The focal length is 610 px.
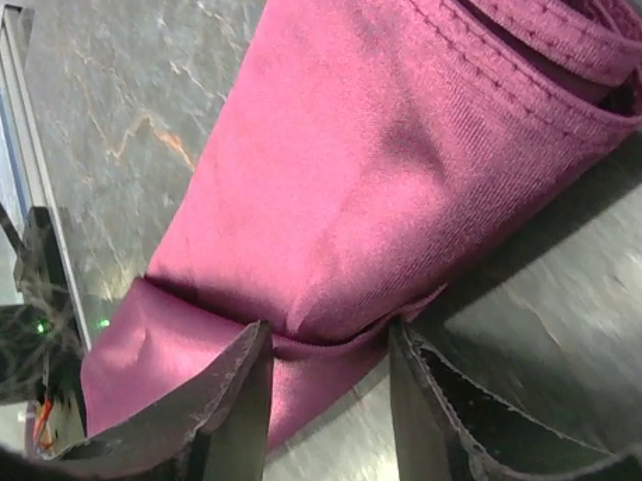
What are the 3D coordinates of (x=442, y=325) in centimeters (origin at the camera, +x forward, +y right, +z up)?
(14.2, 2.9, -2.0)

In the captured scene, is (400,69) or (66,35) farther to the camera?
(66,35)

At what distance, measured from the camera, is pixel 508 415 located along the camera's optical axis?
86 mm

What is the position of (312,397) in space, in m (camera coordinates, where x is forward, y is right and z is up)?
(0.164, -0.002, -0.043)

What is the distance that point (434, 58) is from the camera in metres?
0.103

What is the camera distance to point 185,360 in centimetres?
20.0

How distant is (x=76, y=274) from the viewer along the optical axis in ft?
1.241

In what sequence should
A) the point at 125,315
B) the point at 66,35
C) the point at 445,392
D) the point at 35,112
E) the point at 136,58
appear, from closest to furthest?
the point at 445,392 → the point at 125,315 → the point at 136,58 → the point at 66,35 → the point at 35,112

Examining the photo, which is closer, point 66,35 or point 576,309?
point 576,309

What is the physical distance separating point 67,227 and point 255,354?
310 mm

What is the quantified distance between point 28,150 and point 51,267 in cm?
12.0

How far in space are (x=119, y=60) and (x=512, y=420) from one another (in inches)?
11.26

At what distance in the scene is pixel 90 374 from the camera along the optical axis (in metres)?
0.271

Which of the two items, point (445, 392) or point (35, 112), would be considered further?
point (35, 112)

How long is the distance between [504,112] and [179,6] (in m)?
0.198

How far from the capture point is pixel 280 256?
0.518ft

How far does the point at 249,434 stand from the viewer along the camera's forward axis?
10.4 centimetres

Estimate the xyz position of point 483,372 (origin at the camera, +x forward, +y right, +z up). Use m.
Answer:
(0.133, 0.036, -0.029)

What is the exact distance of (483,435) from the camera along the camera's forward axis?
0.077 meters

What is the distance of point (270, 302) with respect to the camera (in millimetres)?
163

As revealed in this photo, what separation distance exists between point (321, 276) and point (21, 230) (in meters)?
0.412

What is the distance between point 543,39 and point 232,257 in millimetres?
112

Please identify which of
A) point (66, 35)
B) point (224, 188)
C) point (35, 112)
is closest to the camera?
point (224, 188)
